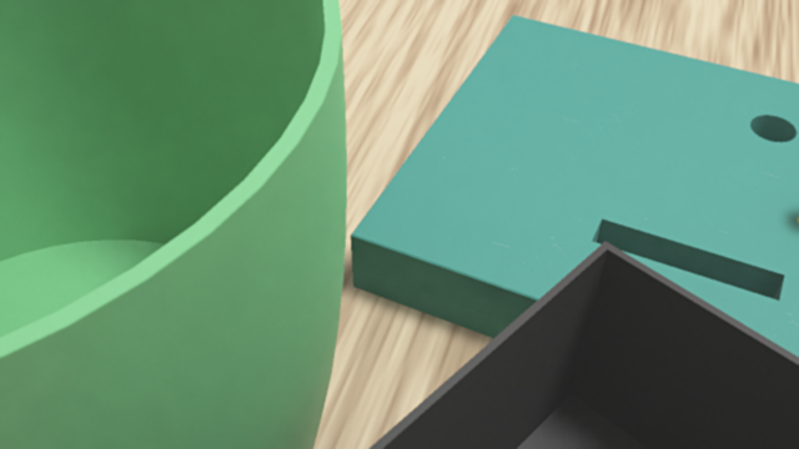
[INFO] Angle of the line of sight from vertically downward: 46 deg
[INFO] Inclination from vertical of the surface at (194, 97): 5 deg
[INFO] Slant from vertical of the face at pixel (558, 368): 0 deg
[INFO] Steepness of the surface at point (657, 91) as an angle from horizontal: 0 deg
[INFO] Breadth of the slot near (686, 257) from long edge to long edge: 0.5 inches
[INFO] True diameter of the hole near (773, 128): 0.7 inches
